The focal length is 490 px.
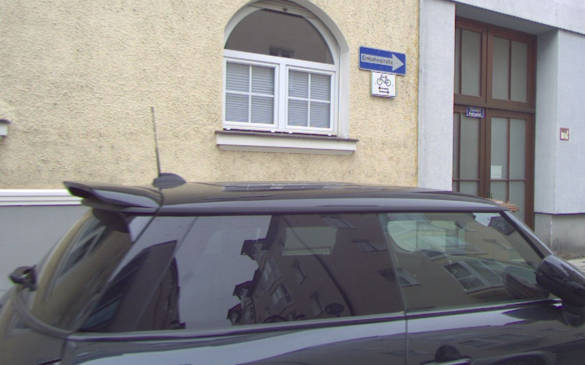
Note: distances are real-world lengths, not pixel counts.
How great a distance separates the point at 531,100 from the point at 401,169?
341 centimetres

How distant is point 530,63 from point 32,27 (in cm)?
767

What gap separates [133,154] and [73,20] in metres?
1.35

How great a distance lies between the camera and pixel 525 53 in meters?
8.53

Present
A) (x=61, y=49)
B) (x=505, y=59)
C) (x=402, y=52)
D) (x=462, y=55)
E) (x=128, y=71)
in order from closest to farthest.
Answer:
1. (x=61, y=49)
2. (x=128, y=71)
3. (x=402, y=52)
4. (x=462, y=55)
5. (x=505, y=59)

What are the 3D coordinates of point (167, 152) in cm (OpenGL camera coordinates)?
(-132, 31, -528)

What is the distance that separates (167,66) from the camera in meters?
5.21

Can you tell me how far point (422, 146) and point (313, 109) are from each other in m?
1.62

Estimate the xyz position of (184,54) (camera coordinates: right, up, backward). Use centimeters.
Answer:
(-115, 133, -529)

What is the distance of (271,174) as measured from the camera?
585 cm

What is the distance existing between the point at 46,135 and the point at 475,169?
6.28m

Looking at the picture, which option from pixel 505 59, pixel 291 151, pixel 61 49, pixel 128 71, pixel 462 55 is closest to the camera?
pixel 61 49

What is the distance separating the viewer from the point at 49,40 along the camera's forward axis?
4.71 meters

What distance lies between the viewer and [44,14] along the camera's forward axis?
15.3 ft

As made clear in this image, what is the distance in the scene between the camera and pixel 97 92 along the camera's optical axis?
4.95 m

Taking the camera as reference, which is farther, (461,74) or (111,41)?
(461,74)

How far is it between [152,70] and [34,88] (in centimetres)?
111

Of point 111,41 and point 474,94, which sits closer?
point 111,41

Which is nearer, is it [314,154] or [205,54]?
[205,54]

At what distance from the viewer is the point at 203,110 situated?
5.42m

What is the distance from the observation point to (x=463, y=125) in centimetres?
777

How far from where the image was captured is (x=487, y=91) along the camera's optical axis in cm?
796

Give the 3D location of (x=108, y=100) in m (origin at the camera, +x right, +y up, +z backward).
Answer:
(-1.84, 0.79, -5.00)
